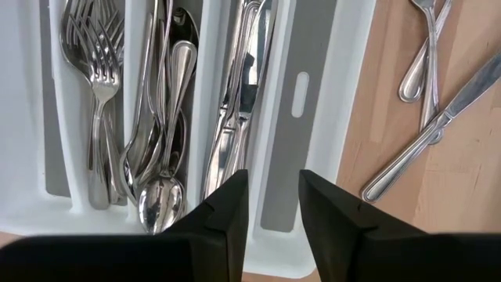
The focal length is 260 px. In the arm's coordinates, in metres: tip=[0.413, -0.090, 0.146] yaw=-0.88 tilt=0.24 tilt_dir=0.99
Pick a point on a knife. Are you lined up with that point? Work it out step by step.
Knife: pixel (488, 74)
Spot straight below the gripper: (270, 140)
Gap right in the picture ≈ 0.199 m
Gap up in the picture ≈ 0.063 m
Picture right, in the arm's axes = (cos(yaw), sin(yaw)) = (cos(-0.88), sin(-0.88)) = (0.637, -0.771)
Picture up, in the arm's axes = (-sin(yaw), cos(yaw)) = (0.771, 0.637)
Move = gap right × picture right + gap up × picture up = 0.199 × (0.637, -0.771) + 0.063 × (0.771, 0.637) = (0.175, -0.113) m
Goal = tip + move = (0.413, -0.090) + (0.175, -0.113) = (0.588, -0.203) m
Distance to move = √(0.175² + (-0.113)²) = 0.208 m
Lined up (within 0.02 m)? 0.208 ≥ 0.02, so no
